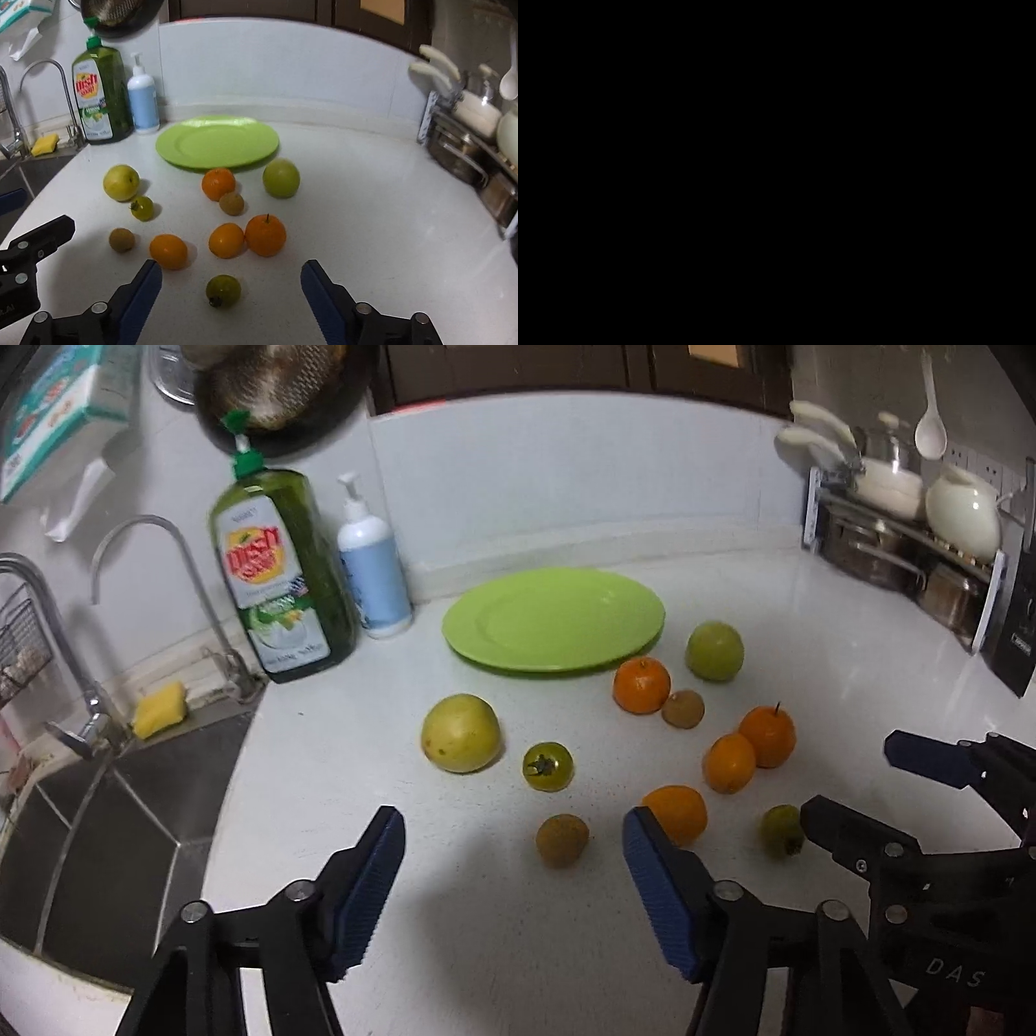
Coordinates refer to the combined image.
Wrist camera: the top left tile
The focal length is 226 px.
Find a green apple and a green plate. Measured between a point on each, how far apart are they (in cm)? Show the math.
Green apple: at (281, 178), depth ≈ 26.8 cm
Green plate: at (217, 143), depth ≈ 40.5 cm
Difference in the image plane ≈ 11.6 cm
Depth difference = 40.5 - 26.8 = 13.7 cm
Total distance = √(difference in the image plane² + depth difference²) = √(11.6² + 13.7²) = 18.0 cm
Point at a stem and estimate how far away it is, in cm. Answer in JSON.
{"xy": [267, 218], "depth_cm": 20.4}
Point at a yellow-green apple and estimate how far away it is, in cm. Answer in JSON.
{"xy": [121, 183], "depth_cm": 26.1}
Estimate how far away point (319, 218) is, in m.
0.259
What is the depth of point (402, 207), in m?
0.271
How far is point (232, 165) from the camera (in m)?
0.316
